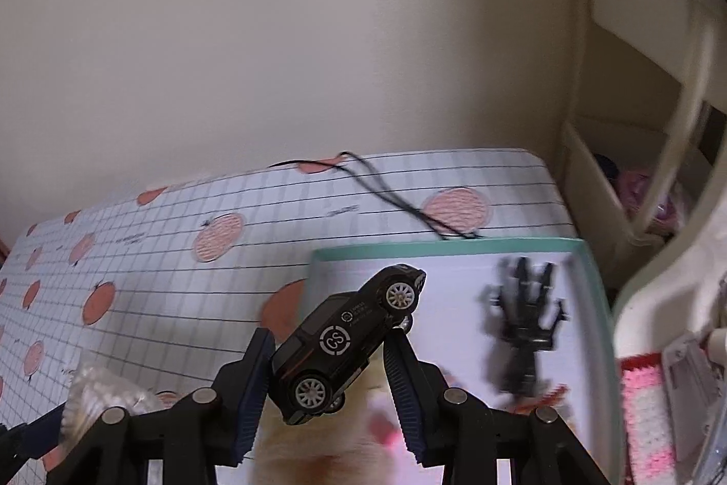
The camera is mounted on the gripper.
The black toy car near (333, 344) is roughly 26 millimeters across.
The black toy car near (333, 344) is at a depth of 102 millimeters.
